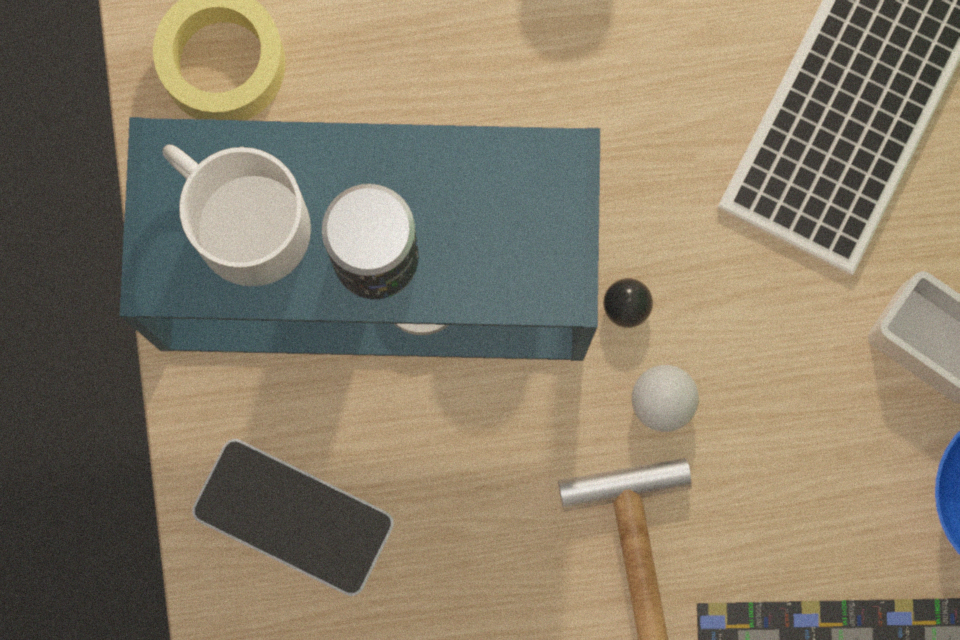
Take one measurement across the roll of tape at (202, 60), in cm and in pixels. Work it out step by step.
True span ≈ 11.1 cm
Edges: (154, 60), (284, 60)
Span in the image = 284 − 154 = 130 px
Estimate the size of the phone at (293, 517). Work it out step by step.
True span ≈ 16.0 cm
Edges: (209, 475), (377, 559)
Span in the image = √((377 − 209)² + (559 − 475)²) = 188 px
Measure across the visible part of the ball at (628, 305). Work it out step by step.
True span ≈ 4.2 cm
Edges: (628, 278), (628, 327)
Span in the image = 327 − 278 = 49 px
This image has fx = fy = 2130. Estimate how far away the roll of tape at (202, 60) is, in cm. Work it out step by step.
Depth = focal length × true span ÷ span in the image = 2130 × 11.1 ÷ 130 = 181.9 cm
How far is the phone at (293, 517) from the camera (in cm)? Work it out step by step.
Depth = focal length × true span ÷ span in the image = 2130 × 16.0 ÷ 188 = 181.3 cm
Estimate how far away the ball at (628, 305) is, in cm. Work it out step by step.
Depth = focal length × true span ÷ span in the image = 2130 × 4.2 ÷ 49 = 182.6 cm
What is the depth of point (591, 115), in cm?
186.4
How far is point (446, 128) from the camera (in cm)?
164.5
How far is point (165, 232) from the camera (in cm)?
163.3
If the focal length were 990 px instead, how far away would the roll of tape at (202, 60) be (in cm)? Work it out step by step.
Depth = focal length × true span ÷ span in the image = 990 × 11.1 ÷ 130 = 84.5 cm
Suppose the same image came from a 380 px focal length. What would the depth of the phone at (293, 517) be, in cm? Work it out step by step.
Depth = focal length × true span ÷ span in the image = 380 × 16.0 ÷ 188 = 32.3 cm
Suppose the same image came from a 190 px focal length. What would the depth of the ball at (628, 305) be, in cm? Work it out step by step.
Depth = focal length × true span ÷ span in the image = 190 × 4.2 ÷ 49 = 16.3 cm
